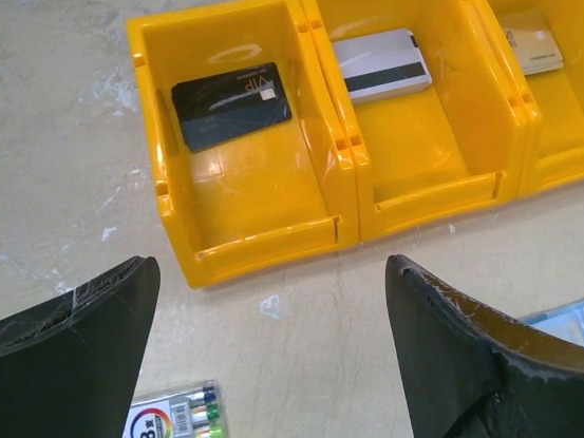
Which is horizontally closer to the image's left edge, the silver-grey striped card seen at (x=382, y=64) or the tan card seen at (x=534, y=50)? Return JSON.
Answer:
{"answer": "the silver-grey striped card"}
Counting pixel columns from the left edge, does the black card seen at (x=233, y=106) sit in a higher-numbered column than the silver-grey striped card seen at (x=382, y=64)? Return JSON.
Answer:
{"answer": "no"}
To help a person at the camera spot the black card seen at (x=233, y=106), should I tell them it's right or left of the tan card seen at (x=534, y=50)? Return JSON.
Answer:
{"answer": "left"}
